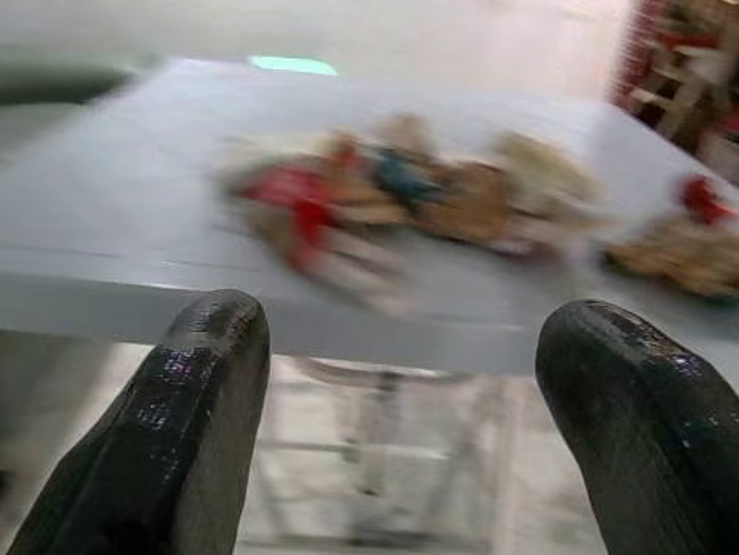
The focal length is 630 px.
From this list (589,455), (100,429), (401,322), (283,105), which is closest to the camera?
(100,429)

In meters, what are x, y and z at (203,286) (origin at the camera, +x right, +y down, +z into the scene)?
(-0.103, 0.006, 0.385)

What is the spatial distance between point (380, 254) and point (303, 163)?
0.117 metres

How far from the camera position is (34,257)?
0.397 metres

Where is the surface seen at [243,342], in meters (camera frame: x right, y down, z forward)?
(-0.017, 0.009, 0.084)

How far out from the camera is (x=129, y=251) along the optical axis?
1.371ft

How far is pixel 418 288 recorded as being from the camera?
415mm

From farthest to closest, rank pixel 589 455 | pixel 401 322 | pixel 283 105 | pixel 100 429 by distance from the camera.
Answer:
pixel 283 105 → pixel 401 322 → pixel 589 455 → pixel 100 429

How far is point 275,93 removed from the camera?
0.916 metres

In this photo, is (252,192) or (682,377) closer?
(682,377)

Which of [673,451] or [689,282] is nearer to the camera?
[673,451]

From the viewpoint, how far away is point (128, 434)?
2.46 inches

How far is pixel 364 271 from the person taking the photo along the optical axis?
406mm

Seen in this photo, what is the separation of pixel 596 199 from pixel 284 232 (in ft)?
0.994

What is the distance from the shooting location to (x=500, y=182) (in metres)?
0.497

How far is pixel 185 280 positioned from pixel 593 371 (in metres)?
0.339

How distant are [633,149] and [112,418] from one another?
88.2 centimetres

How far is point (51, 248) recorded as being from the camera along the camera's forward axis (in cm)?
41.0

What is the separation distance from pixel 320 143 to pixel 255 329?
45.2 cm

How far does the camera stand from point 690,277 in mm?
441

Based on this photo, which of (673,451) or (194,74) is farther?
(194,74)

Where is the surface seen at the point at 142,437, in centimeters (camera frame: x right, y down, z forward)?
(-2.3, 1.6, 6.2)
